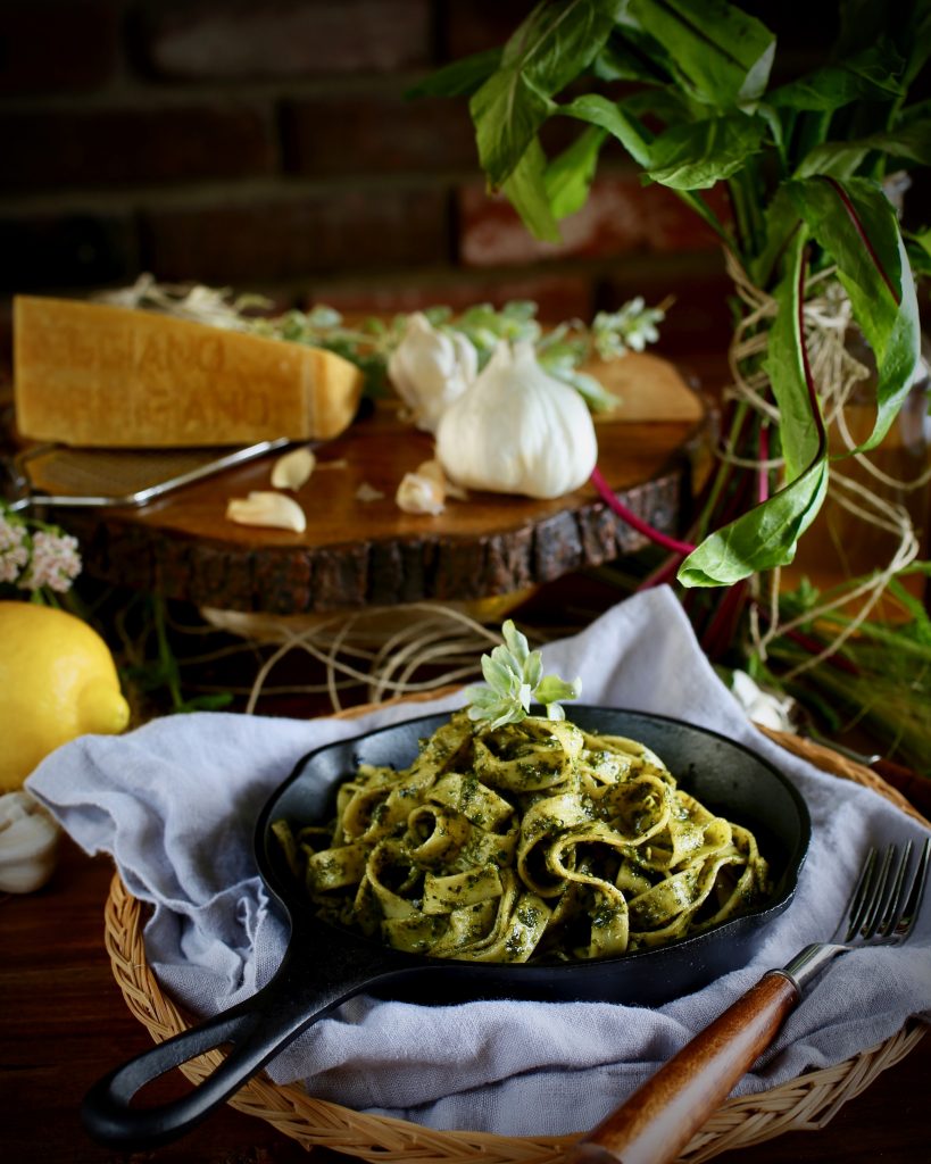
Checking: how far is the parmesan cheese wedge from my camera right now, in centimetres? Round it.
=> 81 centimeters
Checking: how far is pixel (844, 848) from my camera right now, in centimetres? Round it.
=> 60 centimeters
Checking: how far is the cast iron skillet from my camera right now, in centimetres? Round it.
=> 53 centimeters
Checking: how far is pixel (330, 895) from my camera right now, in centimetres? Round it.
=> 57 centimeters
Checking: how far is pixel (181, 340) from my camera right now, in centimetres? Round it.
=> 81 centimeters
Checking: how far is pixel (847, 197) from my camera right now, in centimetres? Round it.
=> 61 centimeters
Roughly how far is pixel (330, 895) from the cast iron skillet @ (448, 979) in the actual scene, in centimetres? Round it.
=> 6 centimeters
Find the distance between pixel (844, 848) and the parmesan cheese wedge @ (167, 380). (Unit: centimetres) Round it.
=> 37 centimeters
